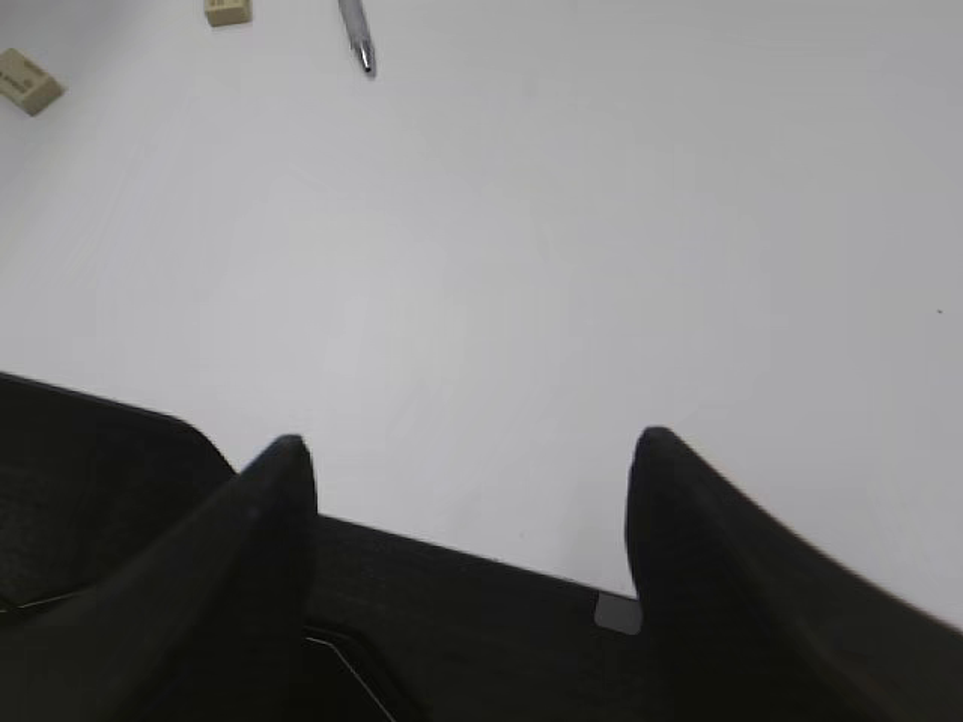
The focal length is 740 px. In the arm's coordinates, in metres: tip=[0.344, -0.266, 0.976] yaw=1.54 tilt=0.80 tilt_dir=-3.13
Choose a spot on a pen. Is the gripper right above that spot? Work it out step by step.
Pen: pixel (355, 23)
Where the gripper would land: (491, 565)
Error right in the image: about -0.066 m
Error up in the image: about 0.275 m
Image right, in the arm's axes = (cos(yaw), sin(yaw)) = (cos(1.54), sin(1.54)) = (0.031, 1.000)
Image up, in the arm's axes = (-sin(yaw), cos(yaw)) = (-1.000, 0.031)
Move = error right * image right + error up * image up = -0.066 * (0.031, 1.000) + 0.275 * (-1.000, 0.031) = (-0.277, -0.057) m
Target = tip + move = (0.344, -0.266) + (-0.277, -0.057) = (0.067, -0.323) m
Distance to move = sqrt((-0.277)^2 + (-0.057)^2) = 0.283 m
Lined up (within 0.02 m)? 0.283 >= 0.02, so no
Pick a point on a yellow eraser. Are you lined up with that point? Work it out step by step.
Yellow eraser: pixel (27, 83)
Where the gripper would land: (491, 565)
Error right in the image: about -0.225 m
Error up in the image: about 0.232 m
Image right, in the arm's axes = (cos(yaw), sin(yaw)) = (cos(1.54), sin(1.54)) = (0.031, 1.000)
Image up, in the arm's axes = (-sin(yaw), cos(yaw)) = (-1.000, 0.031)
Move = error right * image right + error up * image up = -0.225 * (0.031, 1.000) + 0.232 * (-1.000, 0.031) = (-0.239, -0.218) m
Target = tip + move = (0.344, -0.266) + (-0.239, -0.218) = (0.105, -0.484) m
Distance to move = sqrt((-0.239)^2 + (-0.218)^2) = 0.323 m
Lined up (within 0.02 m)? 0.323 >= 0.02, so no
